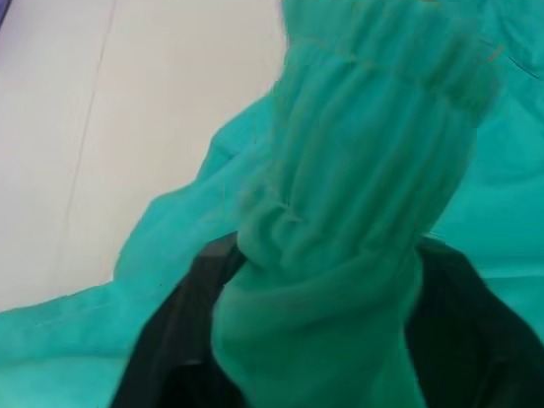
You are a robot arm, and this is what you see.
**Question:** Find the distance between point (x=235, y=60) and the camera. [metres]
**Answer:** 0.278 m

**Question:** Please report the distance between the lens and point (x=187, y=277). [metres]
**Answer:** 0.069 m

**Question:** Okay, point (x=22, y=0) versus point (x=359, y=249): which one's closer to the camera?
**Answer:** point (x=359, y=249)

**Question:** What's the camera's distance to point (x=95, y=252)? [metres]
**Answer:** 0.250 m

